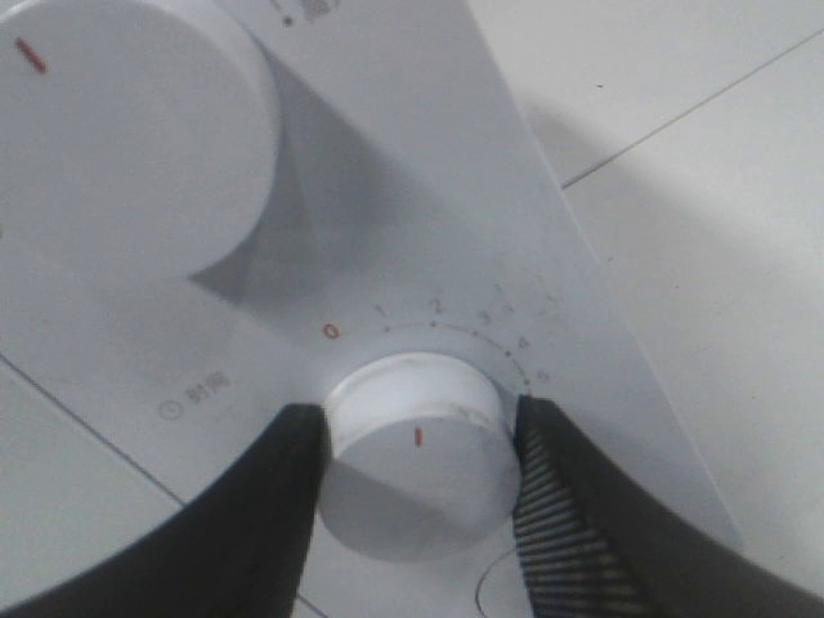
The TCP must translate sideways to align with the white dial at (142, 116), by 3.3 centimetres left.
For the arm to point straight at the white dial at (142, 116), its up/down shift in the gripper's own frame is 6.3 centimetres up.
